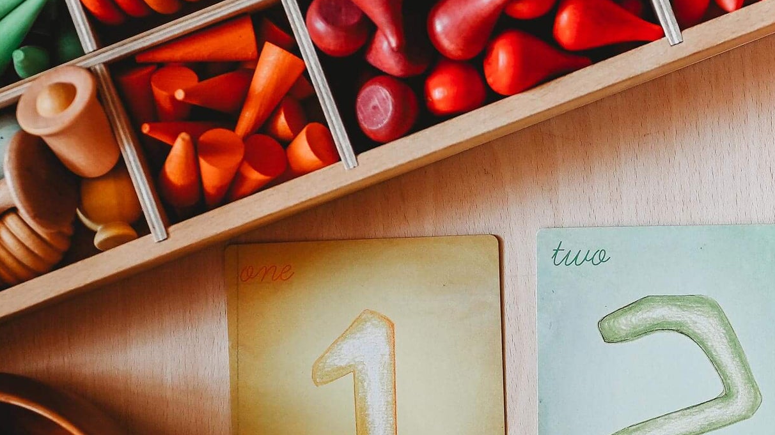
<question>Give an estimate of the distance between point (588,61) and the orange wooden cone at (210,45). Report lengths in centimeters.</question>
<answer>13.7</answer>
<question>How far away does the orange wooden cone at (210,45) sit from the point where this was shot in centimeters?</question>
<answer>39.7</answer>
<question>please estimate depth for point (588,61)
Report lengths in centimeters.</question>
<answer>40.0</answer>
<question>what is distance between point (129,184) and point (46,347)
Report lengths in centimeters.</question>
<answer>9.2</answer>
